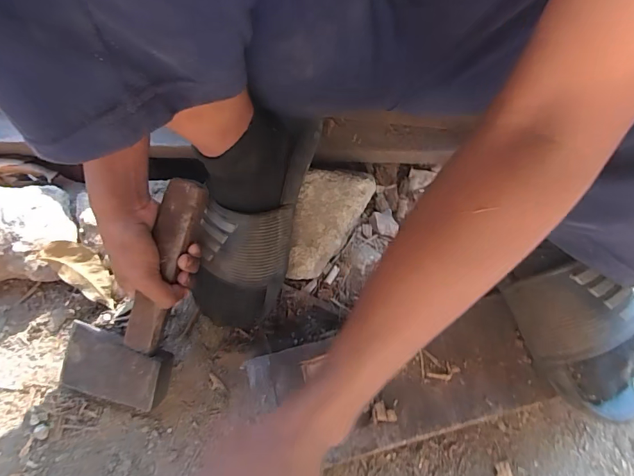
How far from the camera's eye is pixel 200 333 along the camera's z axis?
446 millimetres

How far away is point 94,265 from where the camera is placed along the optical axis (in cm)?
44.8

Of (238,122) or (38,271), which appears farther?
(38,271)

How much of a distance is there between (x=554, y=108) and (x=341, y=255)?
32.2cm

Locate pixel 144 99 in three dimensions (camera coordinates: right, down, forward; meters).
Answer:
(-0.088, -0.071, 0.203)

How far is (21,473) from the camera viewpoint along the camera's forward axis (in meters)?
0.387

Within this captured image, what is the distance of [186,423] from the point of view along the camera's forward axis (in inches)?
16.35

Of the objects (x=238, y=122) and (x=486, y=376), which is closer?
(x=238, y=122)

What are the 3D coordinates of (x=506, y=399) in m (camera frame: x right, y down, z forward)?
(0.180, 0.153, 0.379)

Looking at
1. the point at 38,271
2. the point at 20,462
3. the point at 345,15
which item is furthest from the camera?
the point at 38,271

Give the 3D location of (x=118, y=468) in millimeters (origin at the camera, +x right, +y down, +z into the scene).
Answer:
(-197, 228, 395)

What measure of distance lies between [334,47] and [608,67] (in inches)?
5.82

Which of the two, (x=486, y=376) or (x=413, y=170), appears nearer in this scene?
(x=486, y=376)

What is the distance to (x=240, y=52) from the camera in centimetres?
22.6

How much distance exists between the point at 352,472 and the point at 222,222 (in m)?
0.285

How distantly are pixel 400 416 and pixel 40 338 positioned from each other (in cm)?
39.2

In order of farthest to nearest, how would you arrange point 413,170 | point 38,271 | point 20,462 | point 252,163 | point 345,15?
point 413,170
point 38,271
point 20,462
point 252,163
point 345,15

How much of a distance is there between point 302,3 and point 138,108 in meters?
0.100

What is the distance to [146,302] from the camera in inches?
15.43

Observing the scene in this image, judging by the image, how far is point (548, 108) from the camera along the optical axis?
19.0 centimetres

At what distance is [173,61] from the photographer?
0.206 metres

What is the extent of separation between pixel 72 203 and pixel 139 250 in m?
0.213

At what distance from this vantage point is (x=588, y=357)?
1.166ft
